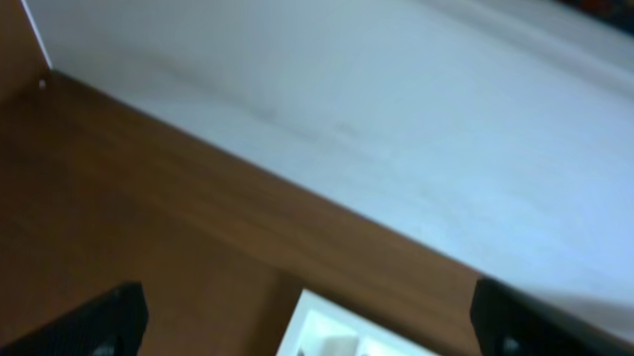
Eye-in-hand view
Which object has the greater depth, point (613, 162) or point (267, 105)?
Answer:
point (267, 105)
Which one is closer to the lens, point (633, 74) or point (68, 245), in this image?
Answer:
point (633, 74)
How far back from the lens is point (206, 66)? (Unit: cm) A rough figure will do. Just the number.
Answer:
48
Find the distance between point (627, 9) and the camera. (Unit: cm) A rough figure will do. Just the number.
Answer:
32
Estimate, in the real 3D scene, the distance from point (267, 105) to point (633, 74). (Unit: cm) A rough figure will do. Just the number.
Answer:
40
